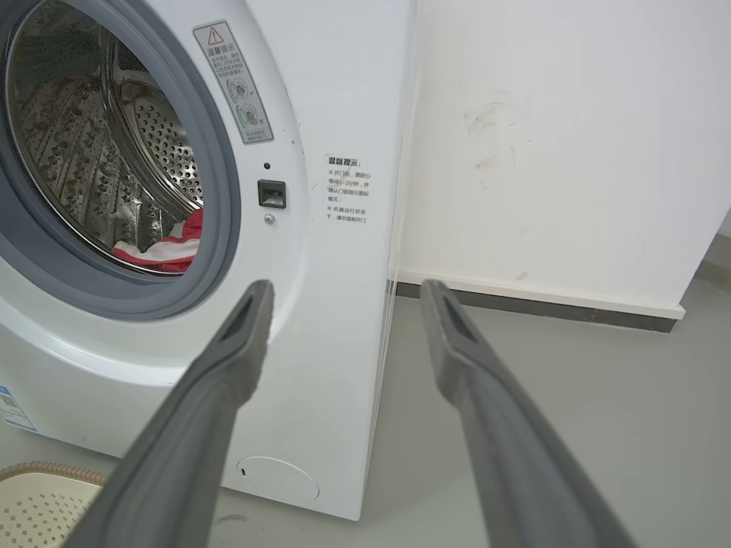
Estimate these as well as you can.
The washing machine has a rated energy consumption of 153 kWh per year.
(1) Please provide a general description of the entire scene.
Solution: A white front-loading washing machine stands on a grey floor with its drum open to view and a red and white cloth item inside. Part of a light-coloured perforated basket is visible at the lower left, and a white wall with some scuff marks is on the right. Two grey gripper fingers extend into the view from the bottom.
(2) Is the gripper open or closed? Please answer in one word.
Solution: Open
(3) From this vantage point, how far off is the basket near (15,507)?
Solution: 406 mm.
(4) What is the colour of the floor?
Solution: The floor is grey.
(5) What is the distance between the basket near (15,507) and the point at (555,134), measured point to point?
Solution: 1035 mm.
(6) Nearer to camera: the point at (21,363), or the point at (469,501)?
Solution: The point at (21,363).
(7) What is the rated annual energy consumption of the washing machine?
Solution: 153 kWh per year
